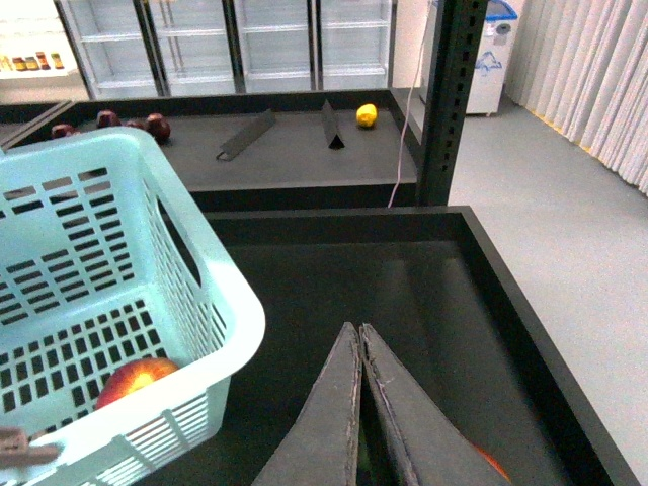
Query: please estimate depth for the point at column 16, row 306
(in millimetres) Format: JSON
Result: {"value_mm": 423}
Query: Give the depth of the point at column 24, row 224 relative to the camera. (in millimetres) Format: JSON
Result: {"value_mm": 372}
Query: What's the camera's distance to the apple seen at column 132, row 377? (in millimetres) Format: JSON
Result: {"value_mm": 335}
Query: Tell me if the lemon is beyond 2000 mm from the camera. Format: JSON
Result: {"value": false}
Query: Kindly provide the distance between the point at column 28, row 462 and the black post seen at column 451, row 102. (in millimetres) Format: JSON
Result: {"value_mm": 719}
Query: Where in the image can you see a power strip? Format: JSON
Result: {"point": null}
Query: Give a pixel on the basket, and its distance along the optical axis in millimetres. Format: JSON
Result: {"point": [227, 294], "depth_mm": 257}
